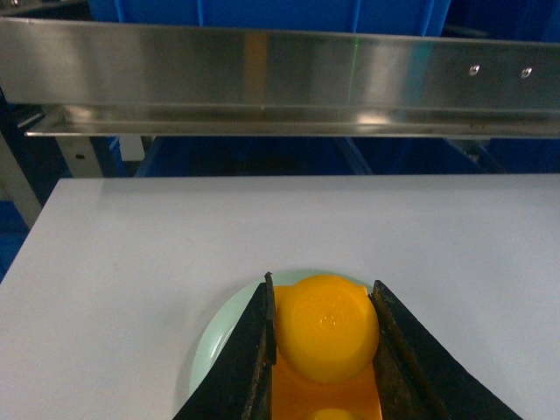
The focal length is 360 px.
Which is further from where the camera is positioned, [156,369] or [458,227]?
[458,227]

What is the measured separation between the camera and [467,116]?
15.46 inches

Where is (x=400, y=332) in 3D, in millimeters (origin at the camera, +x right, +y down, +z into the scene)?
(24, 25, 77)

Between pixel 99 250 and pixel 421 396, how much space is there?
0.349 m

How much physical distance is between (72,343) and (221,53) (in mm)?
268

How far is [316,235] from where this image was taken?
38.0 centimetres

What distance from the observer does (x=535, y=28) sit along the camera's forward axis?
13.88 inches

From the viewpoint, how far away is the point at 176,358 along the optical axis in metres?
0.270

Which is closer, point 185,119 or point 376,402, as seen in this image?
point 376,402

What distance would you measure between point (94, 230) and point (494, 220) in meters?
0.457

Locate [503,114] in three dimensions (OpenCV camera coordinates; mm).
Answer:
(241, -118, 396)

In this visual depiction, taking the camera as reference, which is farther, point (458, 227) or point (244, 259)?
point (458, 227)

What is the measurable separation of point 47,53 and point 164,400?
295 mm

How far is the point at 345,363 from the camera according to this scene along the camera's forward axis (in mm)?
81

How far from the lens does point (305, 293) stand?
9.0 cm

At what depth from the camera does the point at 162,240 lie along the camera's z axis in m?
0.360

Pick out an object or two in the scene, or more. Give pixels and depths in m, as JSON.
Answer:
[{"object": "pale green plate", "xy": [212, 336], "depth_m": 0.280}, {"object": "white bench", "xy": [132, 254], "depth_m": 0.346}, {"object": "yellow brick", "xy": [325, 328], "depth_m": 0.084}]

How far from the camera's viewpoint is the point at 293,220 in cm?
39.5
